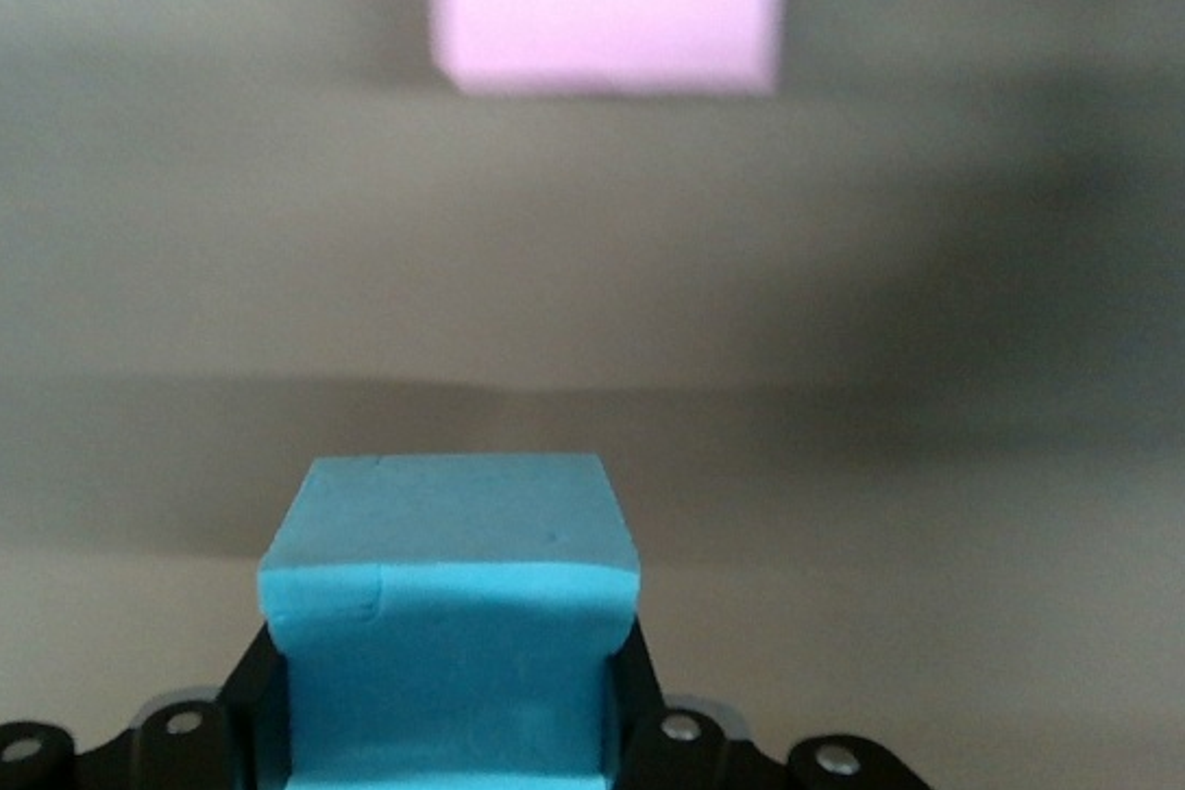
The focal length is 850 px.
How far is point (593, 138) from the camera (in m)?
0.21
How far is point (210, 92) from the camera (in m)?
0.21
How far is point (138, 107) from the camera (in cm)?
21.2
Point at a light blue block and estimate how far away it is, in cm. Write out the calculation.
Location: (449, 595)
Edge pixels: (291, 662), (605, 659)
Size in the image = √((605 - 291)² + (662 - 659)²) = 314 px
Real size ≈ 5.0 cm
Depth = focal length · real size / size in the image = 850 · 5.0 / 314 = 13.5 cm
